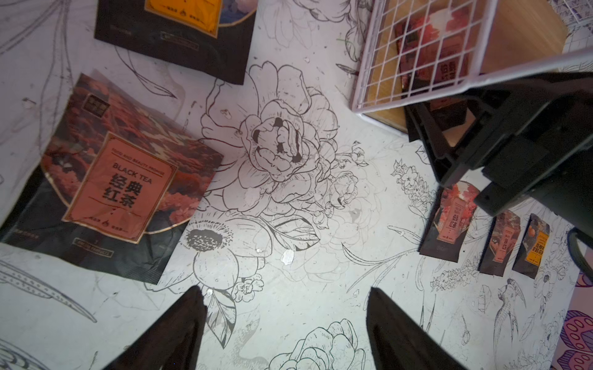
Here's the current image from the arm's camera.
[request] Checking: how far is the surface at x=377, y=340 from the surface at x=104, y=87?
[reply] approx. 17.2 cm
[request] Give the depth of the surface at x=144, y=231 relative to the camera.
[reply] approx. 12.4 cm
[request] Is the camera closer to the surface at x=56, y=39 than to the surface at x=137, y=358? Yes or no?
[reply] no
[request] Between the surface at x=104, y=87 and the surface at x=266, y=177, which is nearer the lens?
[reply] the surface at x=104, y=87
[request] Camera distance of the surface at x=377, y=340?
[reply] approx. 8.5 cm
